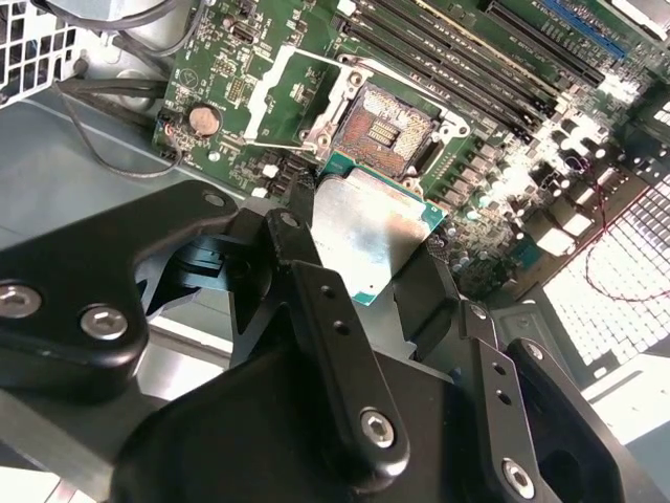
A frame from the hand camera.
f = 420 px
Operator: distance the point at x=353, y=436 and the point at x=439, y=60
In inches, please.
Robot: approx. 10.0 inches
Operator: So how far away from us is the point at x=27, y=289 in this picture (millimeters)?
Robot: approx. 62 millimeters
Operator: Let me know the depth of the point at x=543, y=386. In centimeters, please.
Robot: approx. 10.4 centimeters
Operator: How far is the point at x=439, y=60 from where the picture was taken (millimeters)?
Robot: approx. 259 millimeters
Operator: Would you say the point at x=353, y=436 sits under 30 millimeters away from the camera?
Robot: no
